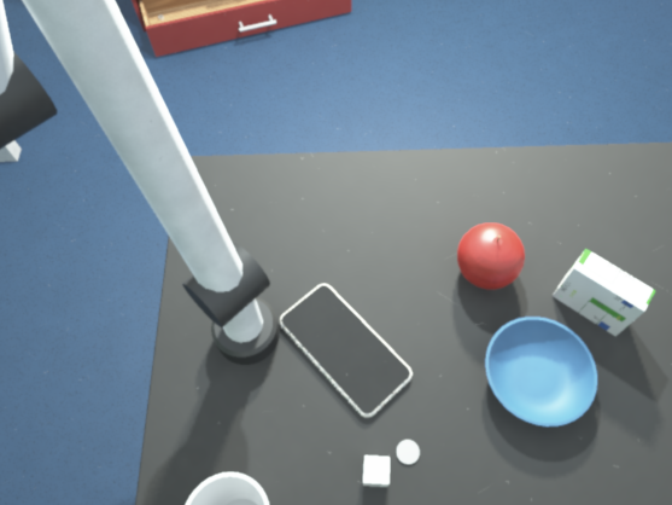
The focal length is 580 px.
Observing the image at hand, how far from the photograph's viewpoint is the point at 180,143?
386mm

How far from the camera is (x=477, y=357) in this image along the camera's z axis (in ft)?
2.063

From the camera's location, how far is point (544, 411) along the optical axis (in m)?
0.592

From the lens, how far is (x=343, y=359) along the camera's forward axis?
62.2cm

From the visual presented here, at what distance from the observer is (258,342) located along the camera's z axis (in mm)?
605

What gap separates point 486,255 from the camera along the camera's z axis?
614 mm

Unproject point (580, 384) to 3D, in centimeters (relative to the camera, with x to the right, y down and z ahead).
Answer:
(25.9, 14.0, 59.8)

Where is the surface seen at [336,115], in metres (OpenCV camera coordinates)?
(0.001, -0.399, 1.670)

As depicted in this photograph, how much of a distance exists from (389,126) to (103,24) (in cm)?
139.7

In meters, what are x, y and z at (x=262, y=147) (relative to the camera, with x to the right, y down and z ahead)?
(-0.205, -0.292, 1.616)

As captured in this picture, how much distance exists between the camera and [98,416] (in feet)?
4.188

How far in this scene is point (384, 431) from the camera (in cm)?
59.4

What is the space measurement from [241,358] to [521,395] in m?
0.297

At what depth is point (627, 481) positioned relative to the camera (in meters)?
0.565
